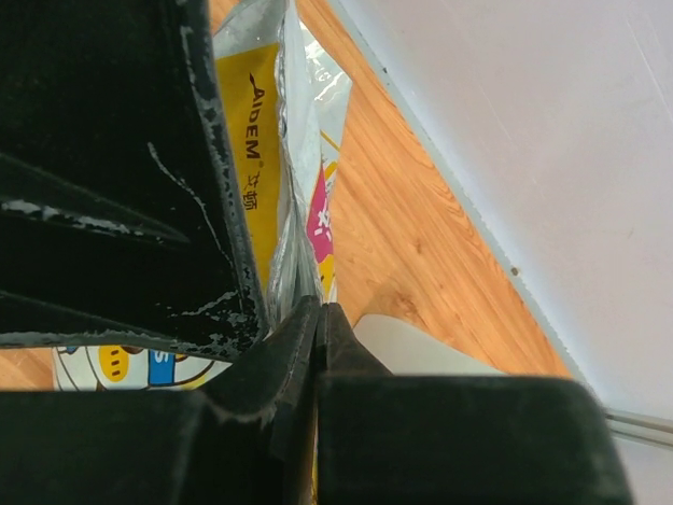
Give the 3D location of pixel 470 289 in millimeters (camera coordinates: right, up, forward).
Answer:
(166, -46, 575)

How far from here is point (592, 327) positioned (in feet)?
2.039

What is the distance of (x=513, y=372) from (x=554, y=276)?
0.137m

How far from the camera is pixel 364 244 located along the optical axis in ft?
1.640

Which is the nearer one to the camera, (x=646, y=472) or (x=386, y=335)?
(x=386, y=335)

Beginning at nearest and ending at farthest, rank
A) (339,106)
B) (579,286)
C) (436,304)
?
(339,106) < (436,304) < (579,286)

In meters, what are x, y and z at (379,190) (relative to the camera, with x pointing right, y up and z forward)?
(0.048, 0.070, 0.516)

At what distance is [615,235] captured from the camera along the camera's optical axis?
0.501 m

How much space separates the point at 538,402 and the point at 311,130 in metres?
0.169

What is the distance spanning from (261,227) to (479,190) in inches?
18.48

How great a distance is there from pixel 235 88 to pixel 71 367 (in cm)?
17.1

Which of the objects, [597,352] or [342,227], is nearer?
[342,227]

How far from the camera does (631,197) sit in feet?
1.508

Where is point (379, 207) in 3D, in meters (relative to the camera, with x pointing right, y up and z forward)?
(0.048, 0.050, 0.514)

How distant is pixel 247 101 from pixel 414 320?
38.8cm

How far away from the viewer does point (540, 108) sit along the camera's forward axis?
1.508 ft

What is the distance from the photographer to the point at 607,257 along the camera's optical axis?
0.528m

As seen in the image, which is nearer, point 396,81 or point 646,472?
point 396,81

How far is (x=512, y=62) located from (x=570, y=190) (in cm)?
15.3

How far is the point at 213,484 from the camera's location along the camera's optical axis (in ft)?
0.145

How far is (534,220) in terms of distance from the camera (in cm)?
56.4

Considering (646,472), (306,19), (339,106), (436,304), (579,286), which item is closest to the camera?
(339,106)

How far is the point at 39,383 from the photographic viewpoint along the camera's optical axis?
0.341 m
